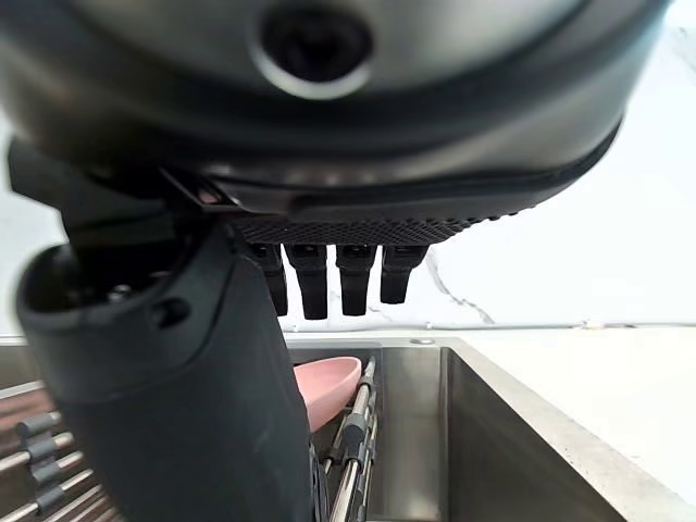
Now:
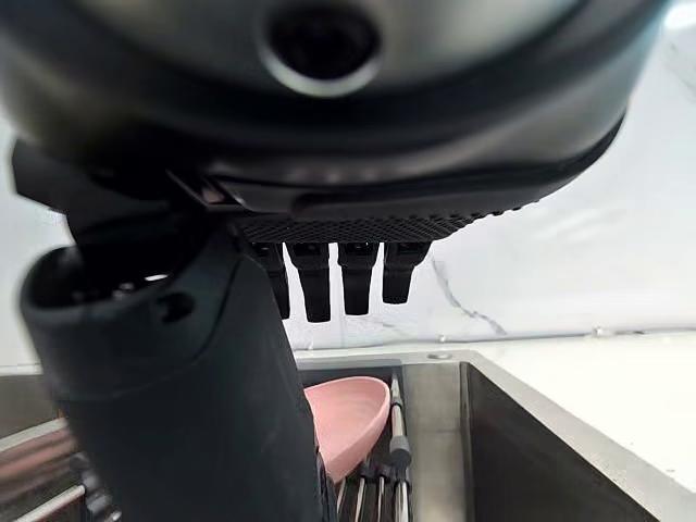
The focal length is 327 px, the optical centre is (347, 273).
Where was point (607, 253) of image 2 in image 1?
[601, 244]
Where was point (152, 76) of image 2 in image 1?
on the gripper
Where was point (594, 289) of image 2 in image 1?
[586, 281]
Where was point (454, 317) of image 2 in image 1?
[442, 303]
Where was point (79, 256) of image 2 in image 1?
on the gripper
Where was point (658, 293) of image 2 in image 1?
[651, 286]
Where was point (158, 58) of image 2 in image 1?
on the gripper
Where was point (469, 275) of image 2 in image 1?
[459, 263]
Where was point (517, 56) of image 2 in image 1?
on the gripper
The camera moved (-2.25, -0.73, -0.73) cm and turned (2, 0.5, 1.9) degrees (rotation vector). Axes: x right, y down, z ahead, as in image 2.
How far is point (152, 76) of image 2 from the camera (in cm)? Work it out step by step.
Same point in image 1: it moves with the camera, so can't triangulate
Depth ~ 4.1 cm
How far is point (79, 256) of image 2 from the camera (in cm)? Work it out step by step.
Same point in image 1: it moves with the camera, so can't triangulate
Depth ~ 5.0 cm
